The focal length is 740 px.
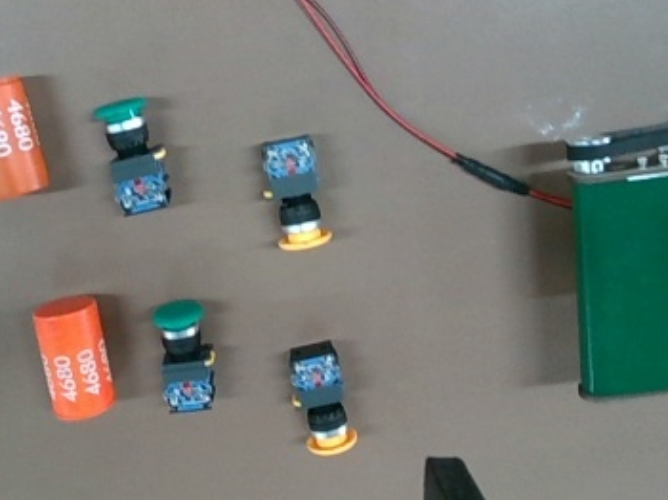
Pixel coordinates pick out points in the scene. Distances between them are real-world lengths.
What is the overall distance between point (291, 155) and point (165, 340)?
0.16m

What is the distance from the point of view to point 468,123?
539mm

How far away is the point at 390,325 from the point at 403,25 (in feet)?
0.73

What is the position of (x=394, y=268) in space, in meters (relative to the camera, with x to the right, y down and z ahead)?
(0.044, 0.013, 0.565)

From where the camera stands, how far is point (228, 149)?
1.738 feet

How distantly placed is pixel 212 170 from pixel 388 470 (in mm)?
278

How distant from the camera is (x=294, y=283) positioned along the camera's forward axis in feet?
1.84

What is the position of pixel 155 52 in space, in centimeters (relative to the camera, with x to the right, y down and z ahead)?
(-12.6, -14.0, 50.6)

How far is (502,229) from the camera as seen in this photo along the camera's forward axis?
56.3 cm

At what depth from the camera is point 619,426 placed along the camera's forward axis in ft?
2.02

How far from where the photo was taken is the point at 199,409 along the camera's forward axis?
0.55 m

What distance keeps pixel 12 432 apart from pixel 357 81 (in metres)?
0.38

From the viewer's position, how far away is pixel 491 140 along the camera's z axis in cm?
54.4

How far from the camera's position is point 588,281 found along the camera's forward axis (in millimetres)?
508

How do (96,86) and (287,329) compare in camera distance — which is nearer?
(96,86)

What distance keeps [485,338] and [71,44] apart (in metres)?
0.38

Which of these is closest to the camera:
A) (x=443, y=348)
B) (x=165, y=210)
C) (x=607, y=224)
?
(x=607, y=224)

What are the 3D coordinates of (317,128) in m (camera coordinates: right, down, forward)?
(-0.012, -0.088, 0.531)

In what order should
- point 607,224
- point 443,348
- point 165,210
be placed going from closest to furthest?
point 607,224
point 165,210
point 443,348

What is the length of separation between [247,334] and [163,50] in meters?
0.22

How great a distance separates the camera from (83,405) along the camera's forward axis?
0.53 m

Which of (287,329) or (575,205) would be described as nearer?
(575,205)

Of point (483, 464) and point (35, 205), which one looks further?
point (483, 464)
